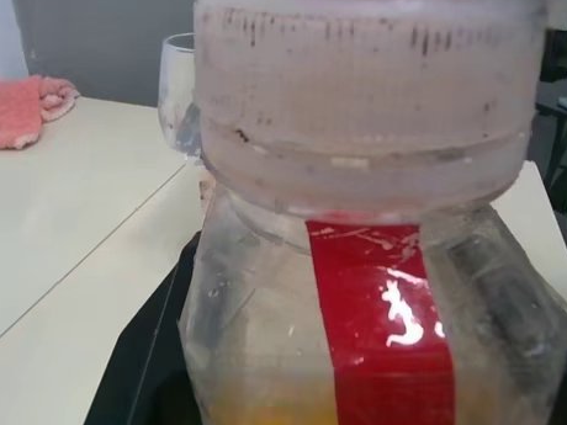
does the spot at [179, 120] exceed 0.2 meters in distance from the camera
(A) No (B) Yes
B
